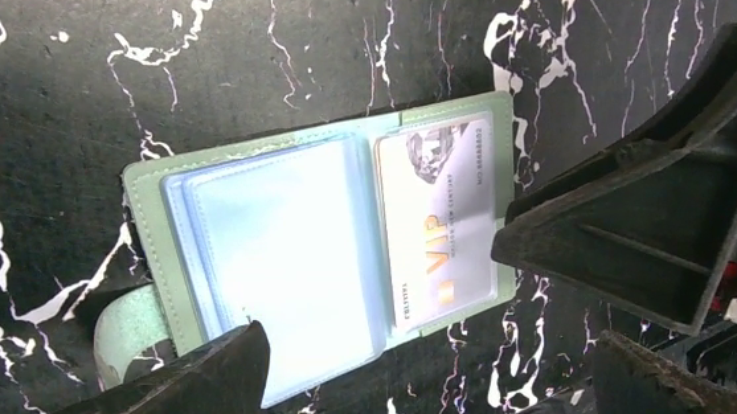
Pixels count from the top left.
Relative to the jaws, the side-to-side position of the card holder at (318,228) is 0.041m to the left.
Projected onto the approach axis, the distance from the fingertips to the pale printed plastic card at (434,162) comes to 0.103m.
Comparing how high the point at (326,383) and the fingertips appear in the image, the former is lower.
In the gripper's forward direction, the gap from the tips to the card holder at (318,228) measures 0.065m.
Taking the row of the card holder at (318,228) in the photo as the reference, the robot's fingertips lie below it.
